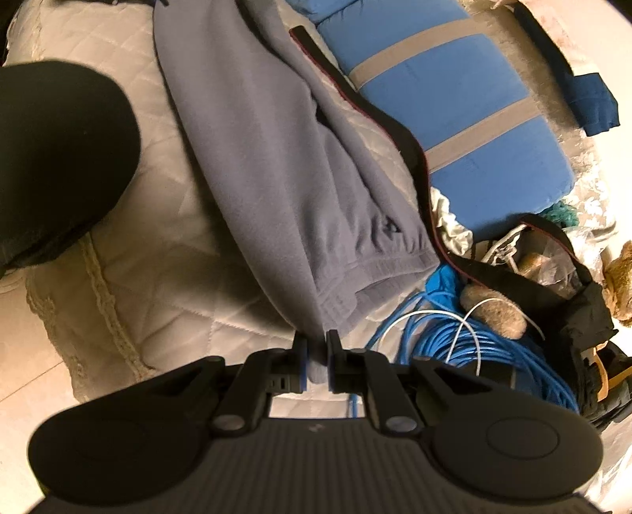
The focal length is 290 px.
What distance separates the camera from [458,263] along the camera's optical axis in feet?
1.476

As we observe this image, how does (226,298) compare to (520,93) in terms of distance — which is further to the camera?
(520,93)

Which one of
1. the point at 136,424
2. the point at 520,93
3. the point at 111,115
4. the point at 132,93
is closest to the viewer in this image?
the point at 136,424

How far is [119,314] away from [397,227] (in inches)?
12.40

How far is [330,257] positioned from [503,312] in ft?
1.001

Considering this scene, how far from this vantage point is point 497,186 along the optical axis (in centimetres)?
45.1

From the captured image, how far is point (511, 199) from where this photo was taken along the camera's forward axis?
448mm

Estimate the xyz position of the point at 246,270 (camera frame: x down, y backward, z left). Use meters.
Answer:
(0.002, -0.210, 0.050)

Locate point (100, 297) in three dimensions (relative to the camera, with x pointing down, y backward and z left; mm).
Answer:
(19, -153, 140)

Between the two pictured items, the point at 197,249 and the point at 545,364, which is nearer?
the point at 197,249

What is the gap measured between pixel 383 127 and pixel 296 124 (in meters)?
0.243

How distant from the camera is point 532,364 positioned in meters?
0.317

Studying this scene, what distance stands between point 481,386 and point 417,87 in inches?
21.75

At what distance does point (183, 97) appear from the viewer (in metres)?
0.193

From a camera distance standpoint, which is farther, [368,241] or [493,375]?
[493,375]

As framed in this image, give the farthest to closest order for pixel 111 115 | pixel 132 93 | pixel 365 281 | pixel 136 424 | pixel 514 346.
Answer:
pixel 514 346
pixel 365 281
pixel 132 93
pixel 111 115
pixel 136 424

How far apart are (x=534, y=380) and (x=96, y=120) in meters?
0.530

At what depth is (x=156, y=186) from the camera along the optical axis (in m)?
0.178

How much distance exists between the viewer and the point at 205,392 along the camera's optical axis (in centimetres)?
6.8

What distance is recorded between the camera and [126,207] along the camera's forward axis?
0.542 feet

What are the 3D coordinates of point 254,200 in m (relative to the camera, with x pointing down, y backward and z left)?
(-0.047, -0.200, 0.042)

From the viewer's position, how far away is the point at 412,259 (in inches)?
14.25

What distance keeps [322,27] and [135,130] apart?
1.899 ft
